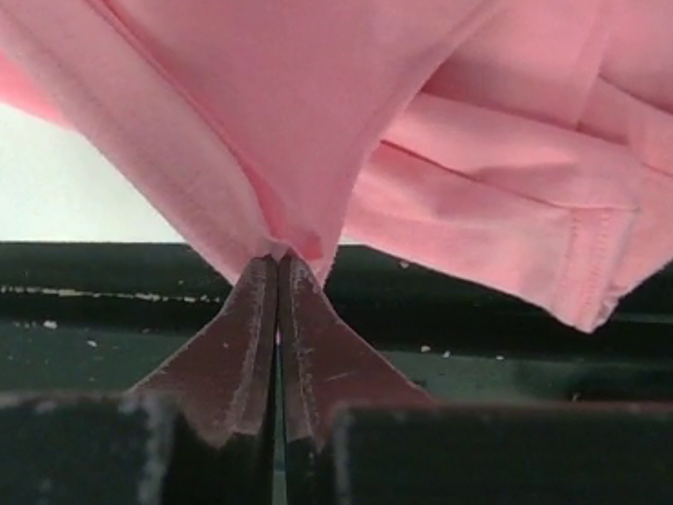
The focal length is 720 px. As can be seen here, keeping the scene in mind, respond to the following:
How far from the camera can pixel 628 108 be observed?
179 mm

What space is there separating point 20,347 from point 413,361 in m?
0.173

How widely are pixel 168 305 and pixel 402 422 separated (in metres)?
0.249

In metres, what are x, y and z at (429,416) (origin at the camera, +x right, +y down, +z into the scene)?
(0.004, 0.008, 0.036)

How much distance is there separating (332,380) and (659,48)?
0.438 feet

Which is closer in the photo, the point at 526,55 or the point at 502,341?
the point at 526,55

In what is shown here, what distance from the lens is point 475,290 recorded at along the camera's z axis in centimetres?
23.5

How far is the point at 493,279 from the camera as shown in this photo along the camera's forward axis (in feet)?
0.704

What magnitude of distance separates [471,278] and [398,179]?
39 mm

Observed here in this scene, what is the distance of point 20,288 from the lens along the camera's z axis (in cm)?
29.9

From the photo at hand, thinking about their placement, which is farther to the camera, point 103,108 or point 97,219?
point 97,219

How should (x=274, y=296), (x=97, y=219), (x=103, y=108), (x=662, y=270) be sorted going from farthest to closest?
(x=97, y=219)
(x=662, y=270)
(x=103, y=108)
(x=274, y=296)

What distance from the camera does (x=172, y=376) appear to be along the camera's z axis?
8.8 cm

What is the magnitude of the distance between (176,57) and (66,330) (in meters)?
0.156

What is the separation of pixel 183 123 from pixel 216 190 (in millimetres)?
18

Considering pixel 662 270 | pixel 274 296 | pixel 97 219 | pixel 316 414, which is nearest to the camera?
pixel 316 414

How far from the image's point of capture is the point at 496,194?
0.187 metres

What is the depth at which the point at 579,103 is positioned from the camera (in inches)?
7.13

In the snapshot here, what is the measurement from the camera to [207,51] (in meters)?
0.177

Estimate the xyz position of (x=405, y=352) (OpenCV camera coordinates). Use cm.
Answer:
(2.2, 3.2, 24.1)

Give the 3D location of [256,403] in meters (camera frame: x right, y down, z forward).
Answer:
(-0.009, 0.016, 0.080)

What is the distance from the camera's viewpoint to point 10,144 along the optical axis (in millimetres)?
254
